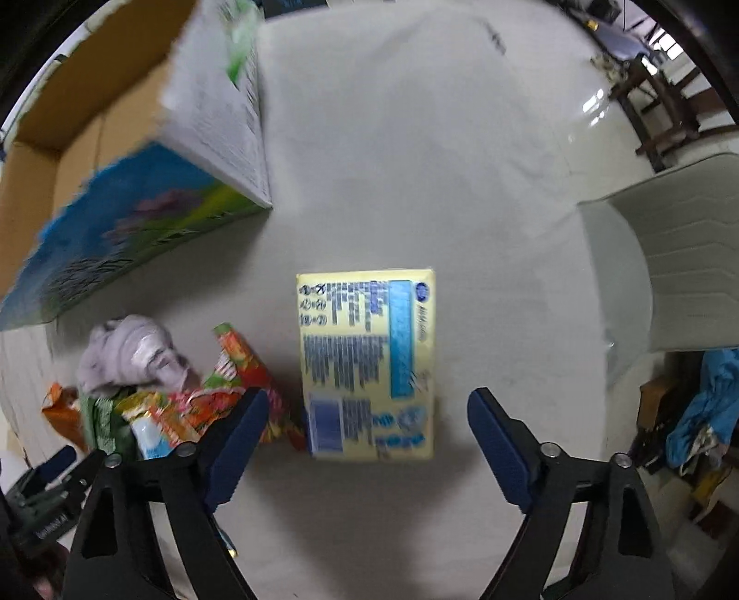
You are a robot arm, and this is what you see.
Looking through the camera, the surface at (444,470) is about 17.1 cm away.
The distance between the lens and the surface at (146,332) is 17.0 cm.
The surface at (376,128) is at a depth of 15.9 cm.
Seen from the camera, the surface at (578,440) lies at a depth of 15.9 cm.
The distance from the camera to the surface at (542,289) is 15.4 cm.
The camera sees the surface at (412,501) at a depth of 17.4 cm.
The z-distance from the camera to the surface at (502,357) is 16.0 cm.
